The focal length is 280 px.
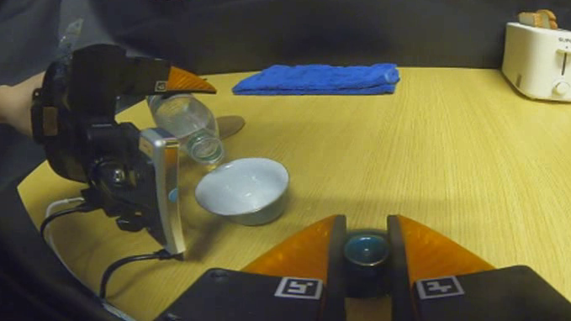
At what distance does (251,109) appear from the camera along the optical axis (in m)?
0.539

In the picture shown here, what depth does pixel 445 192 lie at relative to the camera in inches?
9.25

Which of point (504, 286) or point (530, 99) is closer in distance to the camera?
point (504, 286)

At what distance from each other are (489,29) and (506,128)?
36.3cm

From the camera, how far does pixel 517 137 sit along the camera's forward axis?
10.39 inches

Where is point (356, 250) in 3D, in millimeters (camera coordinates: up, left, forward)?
(-49, -30, 116)

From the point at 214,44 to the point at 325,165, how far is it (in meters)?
0.605

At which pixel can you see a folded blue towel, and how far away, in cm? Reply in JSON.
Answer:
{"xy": [316, 80], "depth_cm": 56.0}

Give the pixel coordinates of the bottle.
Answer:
[188, 124]

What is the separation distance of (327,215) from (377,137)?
0.167m

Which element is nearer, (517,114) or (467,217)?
(467,217)

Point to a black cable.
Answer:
[137, 259]

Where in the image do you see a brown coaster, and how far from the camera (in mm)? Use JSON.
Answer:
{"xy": [230, 126], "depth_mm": 487}

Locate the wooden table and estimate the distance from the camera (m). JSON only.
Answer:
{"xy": [498, 166], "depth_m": 0.235}

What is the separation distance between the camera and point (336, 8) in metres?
0.535

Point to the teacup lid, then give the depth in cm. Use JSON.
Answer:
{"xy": [366, 249], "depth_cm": 11.6}

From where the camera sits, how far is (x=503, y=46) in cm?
43.3

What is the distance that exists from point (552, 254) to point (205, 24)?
0.888m

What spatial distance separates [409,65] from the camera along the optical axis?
0.580 m

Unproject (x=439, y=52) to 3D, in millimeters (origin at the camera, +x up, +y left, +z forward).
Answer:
(297, -364, 522)

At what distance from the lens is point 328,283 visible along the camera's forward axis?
0.280ft

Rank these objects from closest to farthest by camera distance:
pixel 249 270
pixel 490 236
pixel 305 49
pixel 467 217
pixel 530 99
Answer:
1. pixel 249 270
2. pixel 490 236
3. pixel 467 217
4. pixel 530 99
5. pixel 305 49

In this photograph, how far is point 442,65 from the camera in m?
0.545
